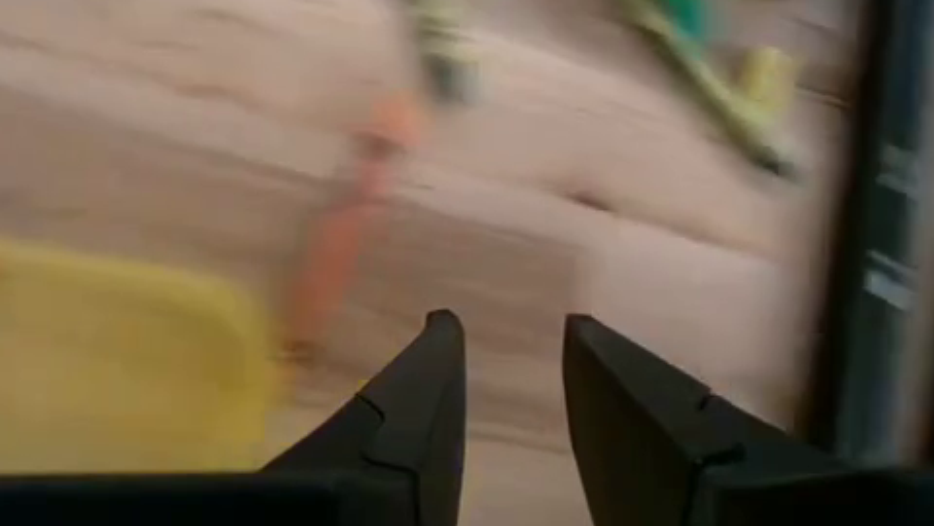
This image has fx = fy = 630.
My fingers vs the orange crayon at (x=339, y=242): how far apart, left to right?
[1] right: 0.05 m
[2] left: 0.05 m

[2]

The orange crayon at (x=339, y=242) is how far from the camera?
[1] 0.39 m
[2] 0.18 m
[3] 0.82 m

[2]

